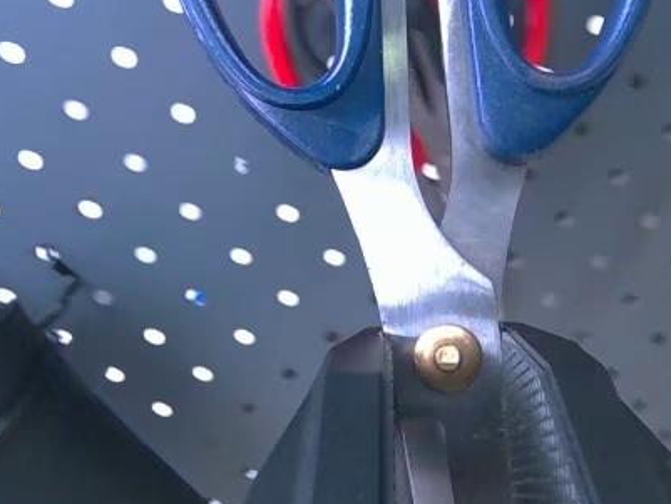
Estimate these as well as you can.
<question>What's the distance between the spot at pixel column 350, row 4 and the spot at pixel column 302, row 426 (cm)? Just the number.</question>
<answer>5.2</answer>
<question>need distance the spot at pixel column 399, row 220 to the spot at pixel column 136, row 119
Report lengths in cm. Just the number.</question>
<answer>14.9</answer>
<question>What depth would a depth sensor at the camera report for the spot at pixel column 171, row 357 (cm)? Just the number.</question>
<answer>25.4</answer>
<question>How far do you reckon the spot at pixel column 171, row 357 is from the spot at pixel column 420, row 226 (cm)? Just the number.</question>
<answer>18.2</answer>
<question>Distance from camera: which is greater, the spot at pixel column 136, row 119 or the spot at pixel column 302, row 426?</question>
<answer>spot at pixel column 136, row 119</answer>
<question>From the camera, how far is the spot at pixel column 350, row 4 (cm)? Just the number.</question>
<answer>8.5</answer>
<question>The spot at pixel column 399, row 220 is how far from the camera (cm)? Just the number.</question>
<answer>9.3</answer>
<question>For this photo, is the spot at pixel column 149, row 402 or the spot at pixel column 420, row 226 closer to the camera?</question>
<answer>spot at pixel column 420, row 226</answer>
